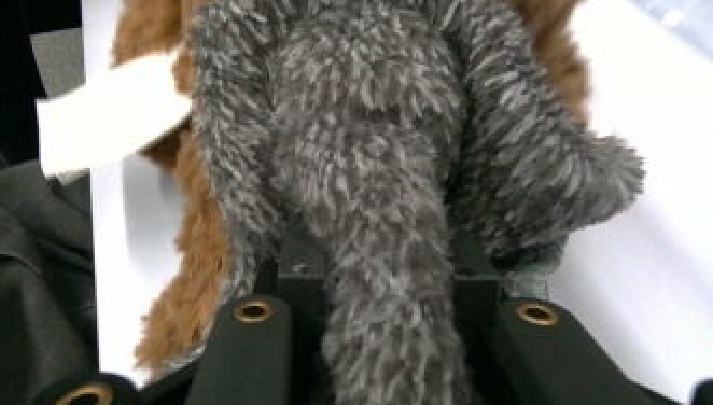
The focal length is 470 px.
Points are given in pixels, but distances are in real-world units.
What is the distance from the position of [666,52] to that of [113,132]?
25.9 cm

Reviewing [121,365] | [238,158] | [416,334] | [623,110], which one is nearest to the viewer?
[416,334]

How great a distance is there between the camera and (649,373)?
0.513ft

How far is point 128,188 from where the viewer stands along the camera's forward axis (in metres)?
0.215

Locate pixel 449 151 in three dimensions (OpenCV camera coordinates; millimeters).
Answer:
(17, -9, 88)

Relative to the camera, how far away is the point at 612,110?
22.4 cm

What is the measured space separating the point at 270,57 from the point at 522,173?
54 mm

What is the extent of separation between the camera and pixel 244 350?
0.062 metres

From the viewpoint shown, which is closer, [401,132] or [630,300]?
[401,132]

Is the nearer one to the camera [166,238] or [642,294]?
[642,294]

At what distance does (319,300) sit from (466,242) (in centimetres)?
2.9

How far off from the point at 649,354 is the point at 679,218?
2.34 inches

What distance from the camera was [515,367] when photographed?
0.212 feet

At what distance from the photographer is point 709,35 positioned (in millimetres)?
248

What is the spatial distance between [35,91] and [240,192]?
472mm

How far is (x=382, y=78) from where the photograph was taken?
85 mm

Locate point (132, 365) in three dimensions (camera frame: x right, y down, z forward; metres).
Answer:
(-0.083, 0.060, 0.167)

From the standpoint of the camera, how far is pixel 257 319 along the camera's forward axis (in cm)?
6.8

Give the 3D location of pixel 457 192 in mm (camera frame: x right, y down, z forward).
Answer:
(20, -2, 97)

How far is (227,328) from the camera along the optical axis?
0.217 ft

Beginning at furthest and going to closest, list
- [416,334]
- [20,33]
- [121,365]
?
[20,33] → [121,365] → [416,334]

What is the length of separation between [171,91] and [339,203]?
118 millimetres

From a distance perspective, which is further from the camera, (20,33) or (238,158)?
(20,33)
